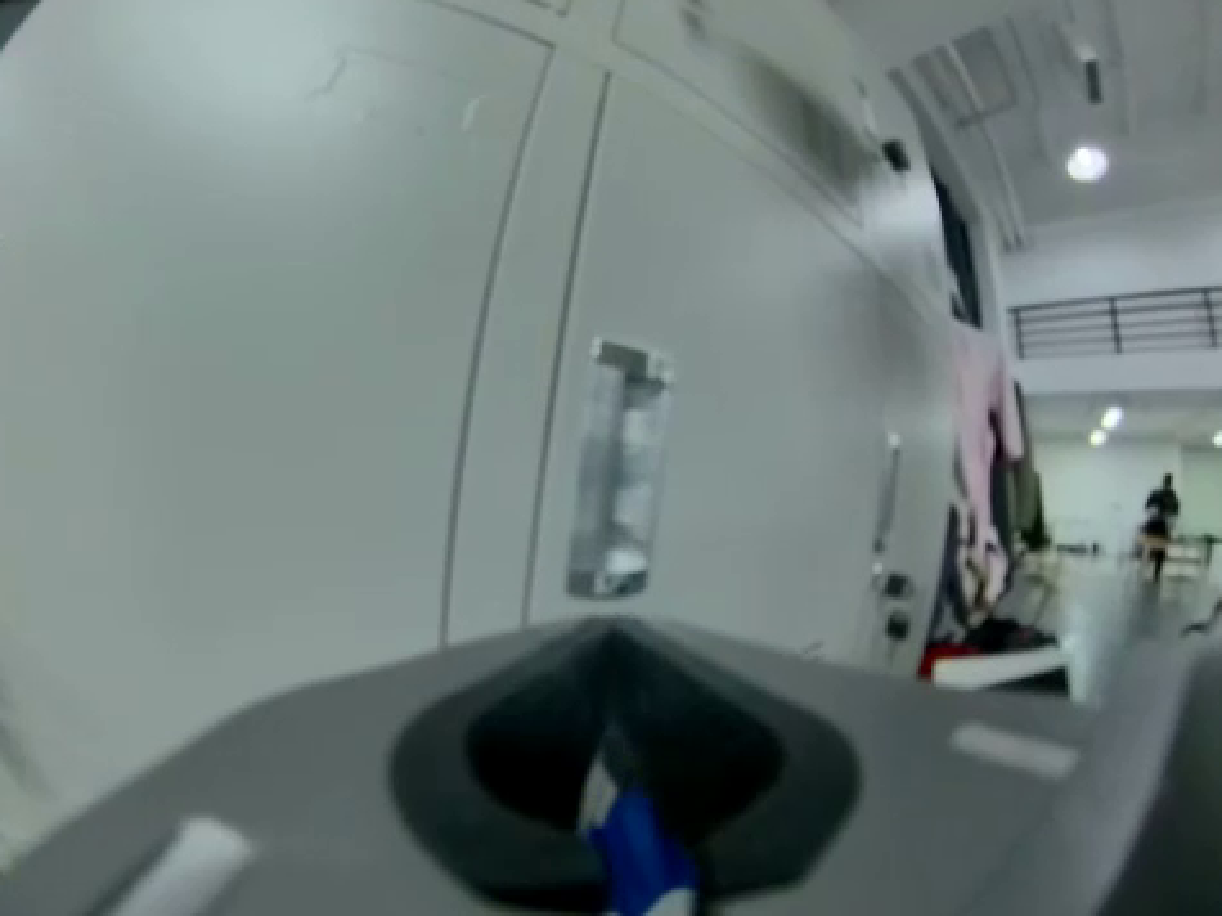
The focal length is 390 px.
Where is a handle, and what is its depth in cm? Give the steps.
Location: (629, 402)
Opposite edges: (606, 597), (634, 349)
Size in the image = sqrt((634 - 606)^2 + (597 - 349)^2) = 250 px
Physical size ≈ 10.8 cm
Depth = focal length * physical size / size in the image = 390 * 10.8 / 250 = 16.8 cm
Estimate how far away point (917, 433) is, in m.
0.349
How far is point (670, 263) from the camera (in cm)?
17.7
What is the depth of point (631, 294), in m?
0.166
